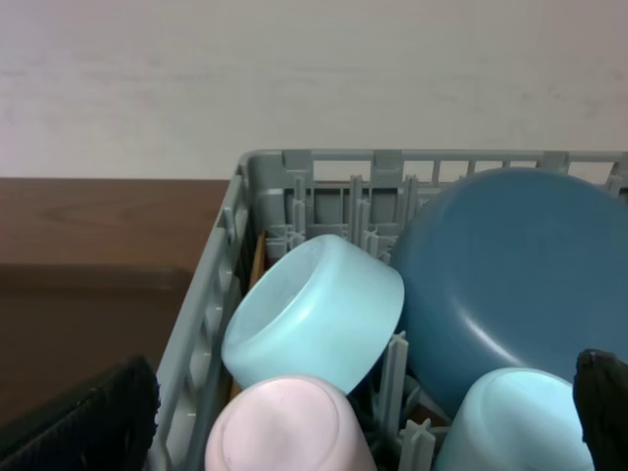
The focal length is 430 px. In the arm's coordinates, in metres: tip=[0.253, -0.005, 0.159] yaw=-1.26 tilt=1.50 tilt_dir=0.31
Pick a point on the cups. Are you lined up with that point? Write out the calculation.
Cups: at (291, 425)
Spot straight below the gripper: below the picture
Gap right in the picture ≈ -0.023 m
Gap up in the picture ≈ 0.037 m
Picture right, in the arm's axes = (cos(yaw), sin(yaw)) = (cos(-1.26), sin(-1.26)) = (0.306, -0.952)
Picture up, in the arm's axes = (-sin(yaw), cos(yaw)) = (0.952, 0.306)
Move = gap right * picture right + gap up * picture up = -0.023 * (0.306, -0.952) + 0.037 * (0.952, 0.306) = (0.028, 0.033) m
New position = tip + move = (0.253, -0.005) + (0.028, 0.033) = (0.281, 0.028) m
Distance to move = sqrt(0.028^2 + 0.033^2) = 0.043 m
Lined up (within 0.02 m)? 0.043 >= 0.02, so no
